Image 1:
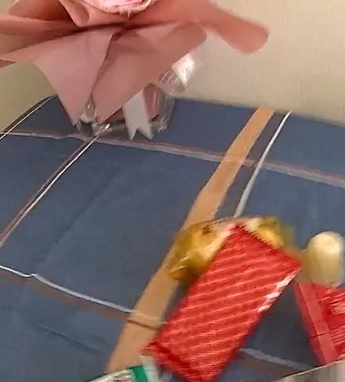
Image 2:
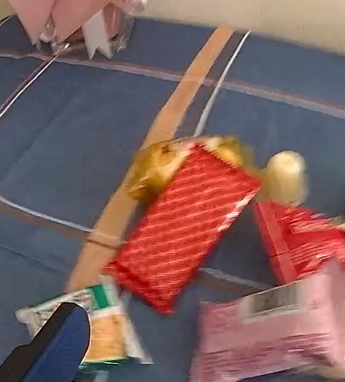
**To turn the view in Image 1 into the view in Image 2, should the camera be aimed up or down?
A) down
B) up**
A

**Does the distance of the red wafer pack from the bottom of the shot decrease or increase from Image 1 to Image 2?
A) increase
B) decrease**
A

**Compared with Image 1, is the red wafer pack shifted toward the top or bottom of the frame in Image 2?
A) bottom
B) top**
B

